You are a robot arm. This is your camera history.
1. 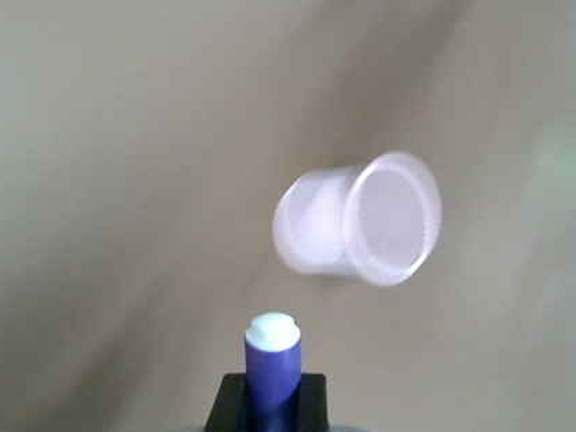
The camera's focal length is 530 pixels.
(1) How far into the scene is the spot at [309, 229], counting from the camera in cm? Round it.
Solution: 42
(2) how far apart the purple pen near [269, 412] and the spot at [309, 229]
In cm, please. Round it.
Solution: 27
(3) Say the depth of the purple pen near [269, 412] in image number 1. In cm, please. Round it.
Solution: 15
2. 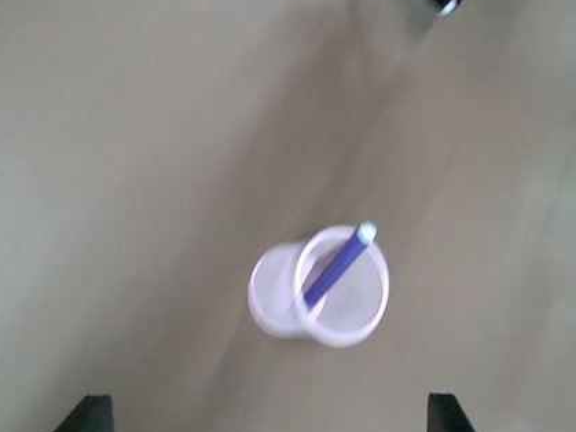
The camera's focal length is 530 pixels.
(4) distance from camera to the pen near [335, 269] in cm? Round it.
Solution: 44
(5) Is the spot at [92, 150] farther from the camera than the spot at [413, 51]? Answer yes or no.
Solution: no
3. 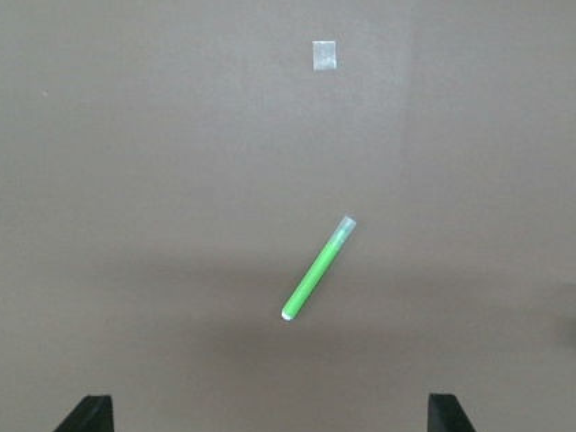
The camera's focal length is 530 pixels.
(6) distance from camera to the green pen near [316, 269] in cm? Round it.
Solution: 58
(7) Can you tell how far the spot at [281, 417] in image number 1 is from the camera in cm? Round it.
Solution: 15
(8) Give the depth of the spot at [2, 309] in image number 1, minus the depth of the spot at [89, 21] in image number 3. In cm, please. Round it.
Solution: -23
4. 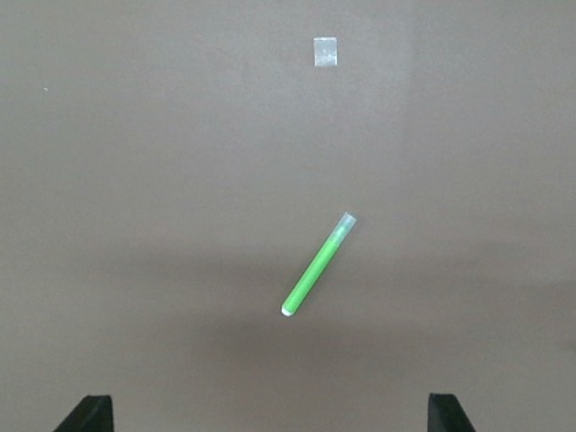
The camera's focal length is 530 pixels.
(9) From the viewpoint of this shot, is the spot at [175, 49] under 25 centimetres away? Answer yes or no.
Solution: no
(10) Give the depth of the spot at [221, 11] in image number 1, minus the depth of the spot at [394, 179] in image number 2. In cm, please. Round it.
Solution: -17
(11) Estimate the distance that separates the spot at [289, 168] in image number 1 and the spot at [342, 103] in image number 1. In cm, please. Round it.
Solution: 9
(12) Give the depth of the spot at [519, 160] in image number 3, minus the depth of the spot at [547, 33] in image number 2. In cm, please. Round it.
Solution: -22
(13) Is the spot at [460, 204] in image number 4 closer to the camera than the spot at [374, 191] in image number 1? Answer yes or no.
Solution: no
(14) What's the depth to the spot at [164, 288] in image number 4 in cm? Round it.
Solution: 60
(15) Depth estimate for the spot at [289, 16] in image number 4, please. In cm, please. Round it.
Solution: 55
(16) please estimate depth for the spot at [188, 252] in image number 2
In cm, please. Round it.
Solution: 47
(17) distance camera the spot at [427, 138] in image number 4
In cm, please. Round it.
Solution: 56
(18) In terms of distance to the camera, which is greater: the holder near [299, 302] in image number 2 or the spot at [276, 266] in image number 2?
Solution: spot at [276, 266] in image number 2
